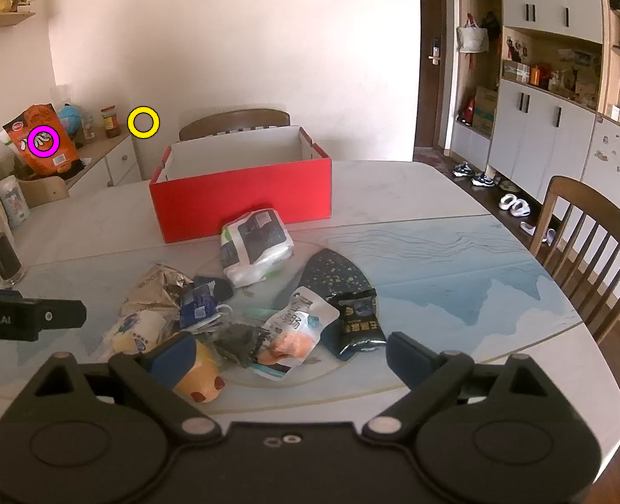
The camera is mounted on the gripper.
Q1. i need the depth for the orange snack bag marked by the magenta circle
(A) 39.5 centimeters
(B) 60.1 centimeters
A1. (B)

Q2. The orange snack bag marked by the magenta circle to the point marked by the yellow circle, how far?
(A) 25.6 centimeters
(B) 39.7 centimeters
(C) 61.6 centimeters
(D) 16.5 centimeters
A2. (C)

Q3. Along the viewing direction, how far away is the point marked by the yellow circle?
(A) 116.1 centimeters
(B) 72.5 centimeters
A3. (A)

